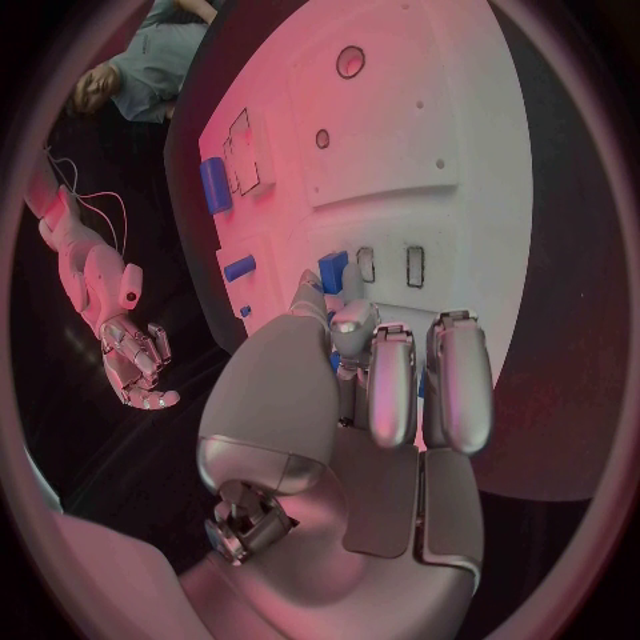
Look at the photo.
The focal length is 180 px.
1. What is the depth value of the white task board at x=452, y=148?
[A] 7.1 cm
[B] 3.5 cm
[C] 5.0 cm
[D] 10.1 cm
[A] 7.1 cm
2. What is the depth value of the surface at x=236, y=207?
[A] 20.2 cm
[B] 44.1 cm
[A] 20.2 cm
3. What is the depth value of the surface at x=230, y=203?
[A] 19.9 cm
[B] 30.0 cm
[A] 19.9 cm
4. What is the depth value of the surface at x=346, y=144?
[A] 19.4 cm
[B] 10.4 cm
[B] 10.4 cm
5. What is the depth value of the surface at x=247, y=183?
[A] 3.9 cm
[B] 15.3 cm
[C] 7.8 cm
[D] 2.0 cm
[B] 15.3 cm
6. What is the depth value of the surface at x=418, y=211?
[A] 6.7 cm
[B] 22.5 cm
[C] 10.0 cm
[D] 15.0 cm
[C] 10.0 cm
